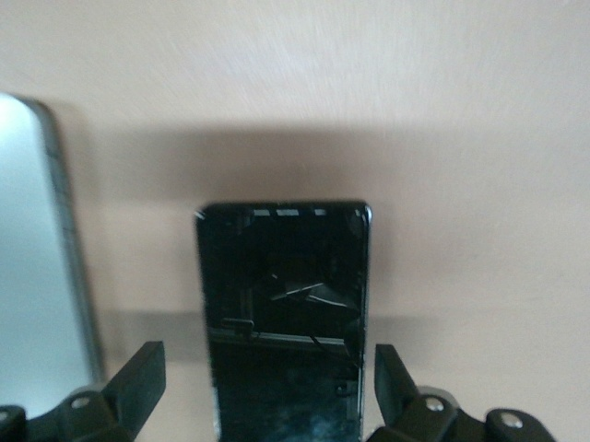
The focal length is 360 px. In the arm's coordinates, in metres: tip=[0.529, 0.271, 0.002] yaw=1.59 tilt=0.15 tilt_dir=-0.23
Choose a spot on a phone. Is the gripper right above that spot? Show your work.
Phone: at (281, 304)
Spot straight below the gripper: (273, 352)
Offset right in the image ≈ 0.005 m
Offset up in the image ≈ 0.029 m
Image right, in the arm's axes = (cos(yaw), sin(yaw)) = (cos(1.59), sin(1.59)) = (-0.019, 1.000)
Image up, in the arm's axes = (-sin(yaw), cos(yaw)) = (-1.000, -0.019)
Move = offset right × image right + offset up × image up = 0.005 × (-0.019, 1.000) + 0.029 × (-1.000, -0.019) = (-0.029, 0.004) m
Goal = tip + move = (0.529, 0.271) + (-0.029, 0.004) = (0.500, 0.275) m
Distance to move = √((-0.029)² + 0.004²) = 0.029 m
Lined up (within 0.02 m)? 0.029 ≥ 0.02, so no
